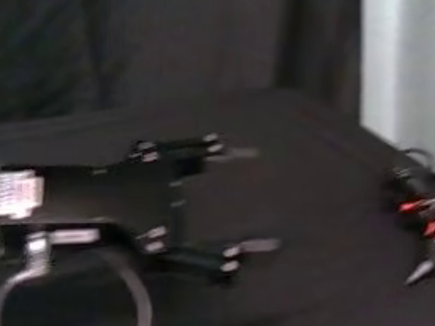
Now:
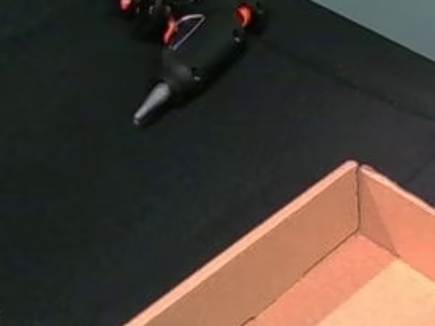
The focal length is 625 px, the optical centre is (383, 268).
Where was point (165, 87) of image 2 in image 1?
[430, 264]
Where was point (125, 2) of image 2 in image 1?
[406, 206]
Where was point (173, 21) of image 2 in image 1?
[434, 223]
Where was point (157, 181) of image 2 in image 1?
[422, 321]
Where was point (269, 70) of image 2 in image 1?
out of view
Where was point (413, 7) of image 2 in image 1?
out of view
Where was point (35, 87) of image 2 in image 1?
[340, 248]
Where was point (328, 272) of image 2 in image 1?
out of view
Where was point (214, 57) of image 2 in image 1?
out of view
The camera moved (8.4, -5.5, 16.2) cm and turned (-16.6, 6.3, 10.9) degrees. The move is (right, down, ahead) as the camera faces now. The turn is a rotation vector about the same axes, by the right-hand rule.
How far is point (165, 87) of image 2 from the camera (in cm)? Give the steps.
Same point in image 1: (430, 264)
Lens distortion: small
With the camera's turn undone = (430, 264) rotated by (16.6, -6.3, -10.9) degrees = (342, 76)
Disparity in x = 342 - 165 = 177 px
Pixels from centre = 342 - 383 = -41 px
Depth = (focal length * move right - pixels from centre * move ahead) / disparity = (625 * 8.4 - (-41) * 16.2) / 177 = (5250 - (-664.2)) / 177 = 5914.2 / 177 = 33.4 cm
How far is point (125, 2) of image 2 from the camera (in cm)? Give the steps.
Same point in image 1: (406, 206)
Lens distortion: small
With the camera's turn undone = (406, 206) rotated by (16.6, -6.3, -10.9) degrees = (305, 16)
Disparity in x = 305 - 125 = 180 px
Pixels from centre = 305 - 383 = -78 px
Depth = (focal length * move right - pixels from centre * move ahead) / disparity = (625 * 8.4 - (-78) * 16.2) / 180 = (5250 - (-1263.6)) / 180 = 6513.6 / 180 = 36.2 cm
